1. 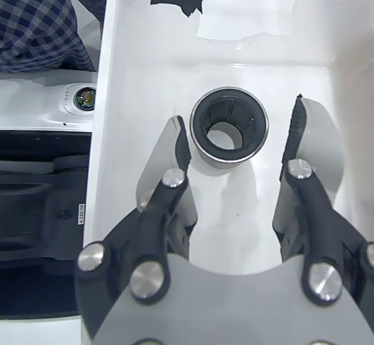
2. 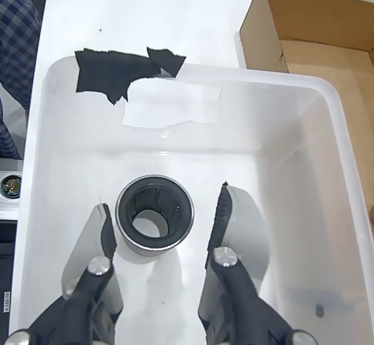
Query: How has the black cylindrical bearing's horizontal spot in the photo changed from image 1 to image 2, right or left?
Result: left
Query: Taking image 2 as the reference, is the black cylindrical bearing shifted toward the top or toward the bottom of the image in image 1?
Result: toward the top
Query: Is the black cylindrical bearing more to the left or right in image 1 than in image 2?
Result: right
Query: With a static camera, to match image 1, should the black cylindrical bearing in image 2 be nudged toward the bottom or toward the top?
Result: toward the top
